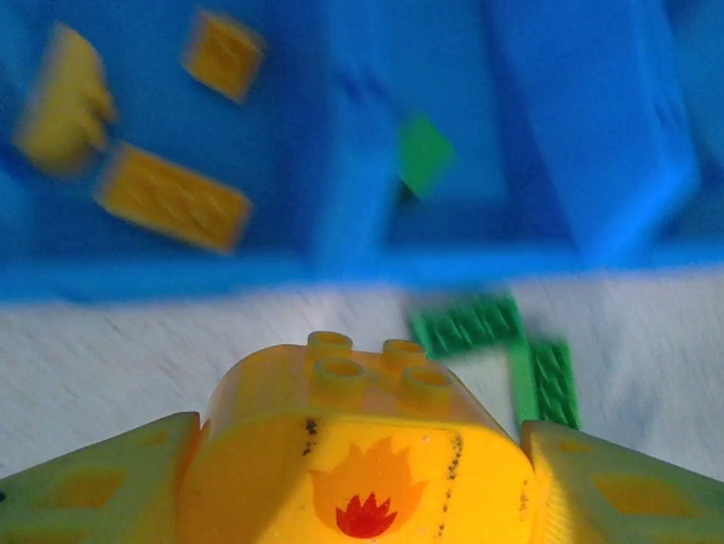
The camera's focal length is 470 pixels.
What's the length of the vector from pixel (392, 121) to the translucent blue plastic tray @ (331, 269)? Roughly 7.0 cm
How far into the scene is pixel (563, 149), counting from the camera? Roughly 26.3 cm
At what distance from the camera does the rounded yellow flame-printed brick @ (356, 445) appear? Roughly 6.6 cm
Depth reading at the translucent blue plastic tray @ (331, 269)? Roughly 21.0 cm
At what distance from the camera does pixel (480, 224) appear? Roughly 30.5 cm
